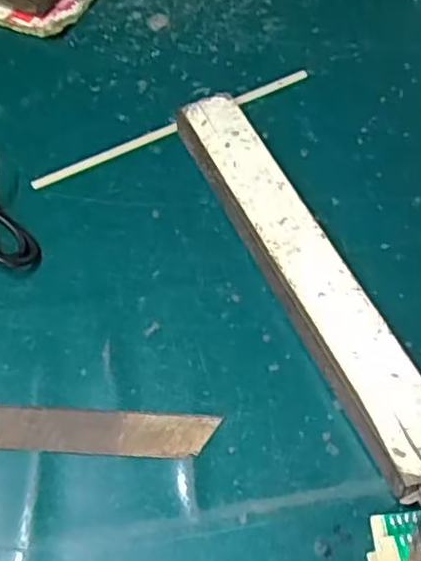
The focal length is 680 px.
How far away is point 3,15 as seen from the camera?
385 millimetres

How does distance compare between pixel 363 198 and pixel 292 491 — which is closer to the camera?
pixel 292 491

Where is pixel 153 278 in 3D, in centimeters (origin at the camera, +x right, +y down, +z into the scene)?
(-2.5, -0.1, 29.4)

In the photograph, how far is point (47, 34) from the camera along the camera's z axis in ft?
1.232

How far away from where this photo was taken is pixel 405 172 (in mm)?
320

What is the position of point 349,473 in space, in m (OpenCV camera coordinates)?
(0.051, 0.071, 0.244)

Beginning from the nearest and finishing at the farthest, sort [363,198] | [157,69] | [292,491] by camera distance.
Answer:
1. [292,491]
2. [363,198]
3. [157,69]

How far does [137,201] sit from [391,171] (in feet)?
0.395

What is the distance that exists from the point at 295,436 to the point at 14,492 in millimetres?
105

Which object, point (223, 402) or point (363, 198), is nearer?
point (223, 402)

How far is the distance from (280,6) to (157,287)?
0.194m

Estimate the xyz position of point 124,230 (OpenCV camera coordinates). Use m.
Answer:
(-0.039, -0.022, 0.307)

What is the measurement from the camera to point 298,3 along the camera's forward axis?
1.273 feet

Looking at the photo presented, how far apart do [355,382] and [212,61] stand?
0.669 ft

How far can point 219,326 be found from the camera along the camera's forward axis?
0.919ft

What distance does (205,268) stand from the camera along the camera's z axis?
11.64 inches

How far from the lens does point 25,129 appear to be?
0.344 metres

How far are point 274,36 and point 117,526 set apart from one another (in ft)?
0.876

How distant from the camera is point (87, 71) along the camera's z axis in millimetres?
363

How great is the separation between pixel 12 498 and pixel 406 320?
0.168 metres

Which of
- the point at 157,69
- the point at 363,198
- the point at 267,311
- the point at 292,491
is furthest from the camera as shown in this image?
the point at 157,69

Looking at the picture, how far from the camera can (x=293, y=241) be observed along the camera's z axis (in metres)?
0.279

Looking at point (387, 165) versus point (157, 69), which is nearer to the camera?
point (387, 165)
